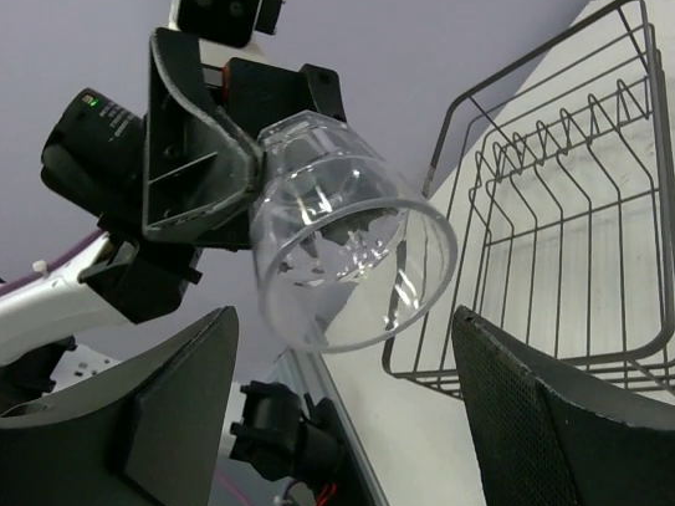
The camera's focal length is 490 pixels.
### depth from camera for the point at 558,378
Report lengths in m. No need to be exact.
That's 0.09 metres.

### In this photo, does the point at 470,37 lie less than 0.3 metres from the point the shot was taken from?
No

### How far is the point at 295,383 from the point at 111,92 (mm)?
494 millimetres

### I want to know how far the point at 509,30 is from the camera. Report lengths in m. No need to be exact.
The point at 509,30 sits about 0.75 metres away.

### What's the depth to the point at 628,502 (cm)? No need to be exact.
Roughly 6 centimetres.

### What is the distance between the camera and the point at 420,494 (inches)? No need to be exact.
Looks like 19 inches.

